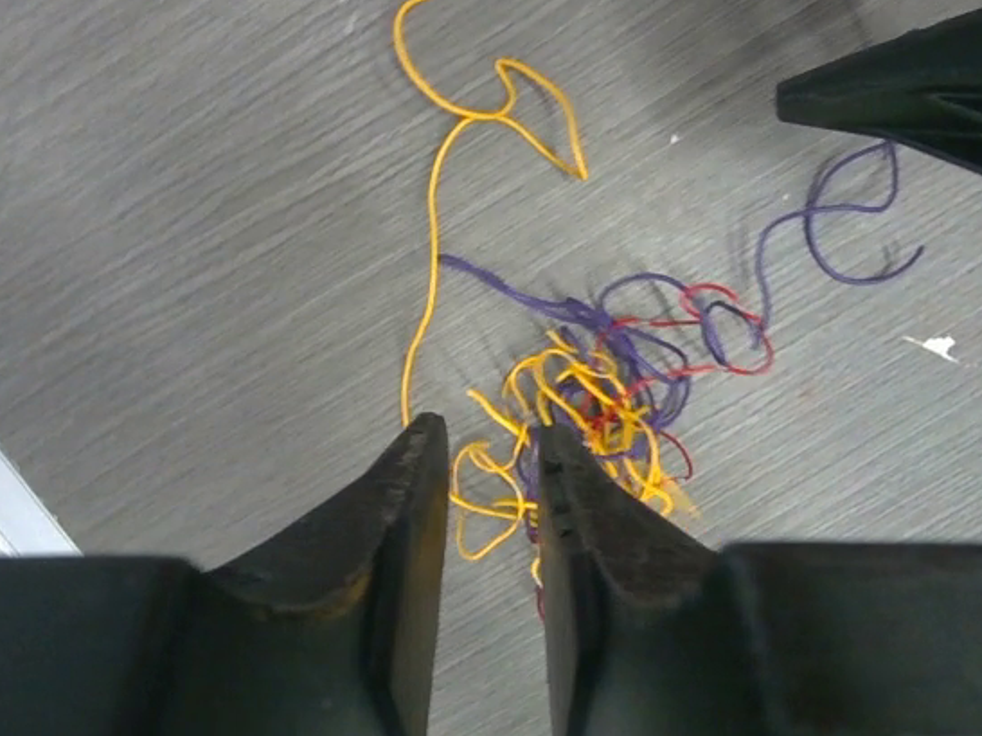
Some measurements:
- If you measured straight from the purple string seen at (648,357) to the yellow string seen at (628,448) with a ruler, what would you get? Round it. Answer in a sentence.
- Going straight from the purple string seen at (648,357) to the yellow string seen at (628,448) covers 4 centimetres.
